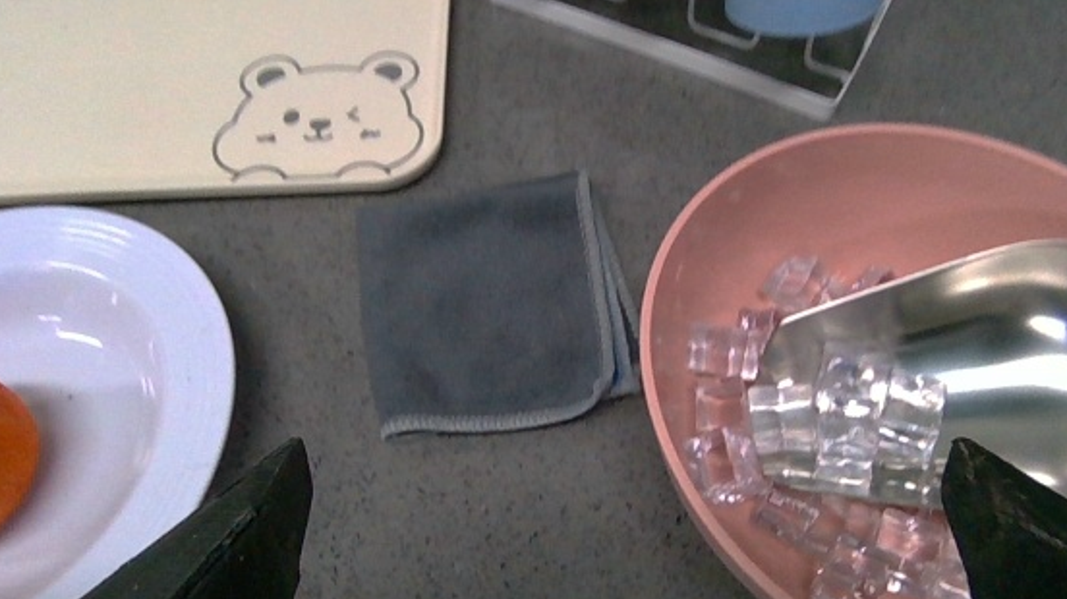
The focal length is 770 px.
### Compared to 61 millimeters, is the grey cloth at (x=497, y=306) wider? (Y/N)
Y

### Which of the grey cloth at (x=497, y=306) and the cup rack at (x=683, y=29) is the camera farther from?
The cup rack

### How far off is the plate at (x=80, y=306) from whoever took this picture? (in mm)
Approximately 354 millimeters

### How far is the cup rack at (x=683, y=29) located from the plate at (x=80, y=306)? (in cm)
Approximately 35.5 centimeters

